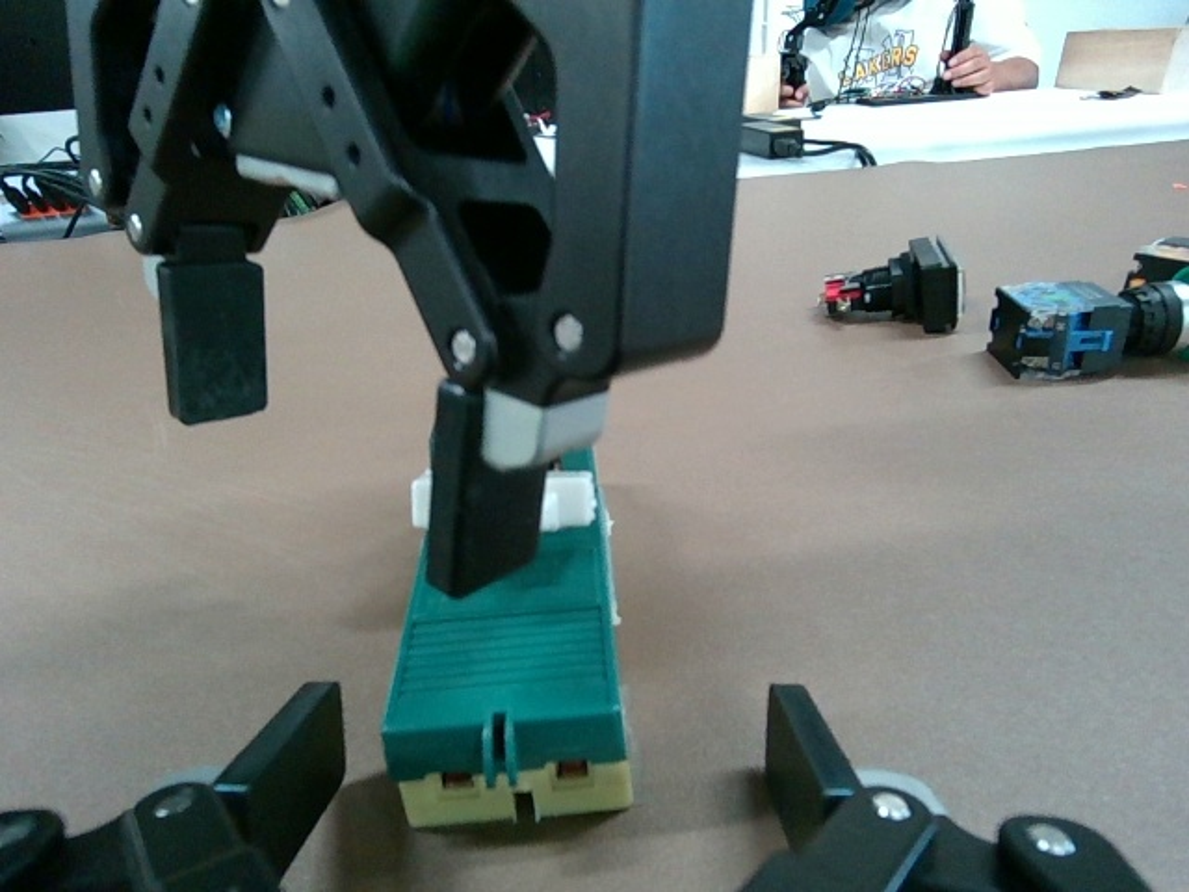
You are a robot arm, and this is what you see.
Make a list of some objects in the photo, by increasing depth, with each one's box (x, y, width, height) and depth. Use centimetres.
green plastic connector block: [383, 450, 249, 377]; 12.9 cm
black power adapter: [741, 117, 63, 41]; 86.0 cm

